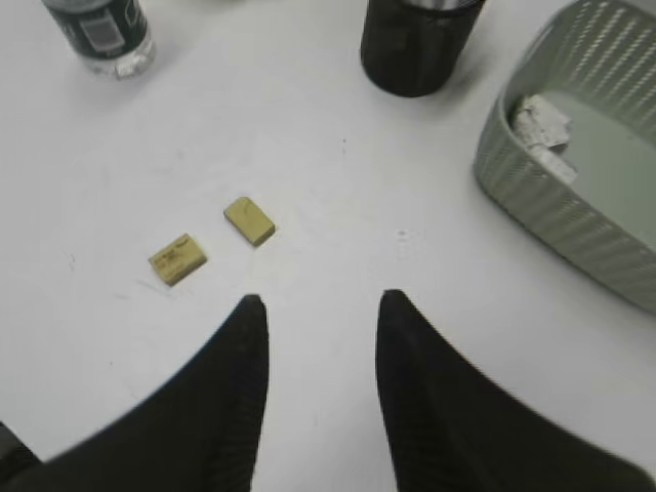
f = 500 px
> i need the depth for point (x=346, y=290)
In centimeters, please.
34.8 cm
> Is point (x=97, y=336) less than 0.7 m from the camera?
Yes
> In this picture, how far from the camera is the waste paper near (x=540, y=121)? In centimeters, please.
38.2 cm
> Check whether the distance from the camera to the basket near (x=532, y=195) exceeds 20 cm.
Yes
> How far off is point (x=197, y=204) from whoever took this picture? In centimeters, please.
36.3 cm
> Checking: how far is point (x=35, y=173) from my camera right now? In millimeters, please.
365 mm
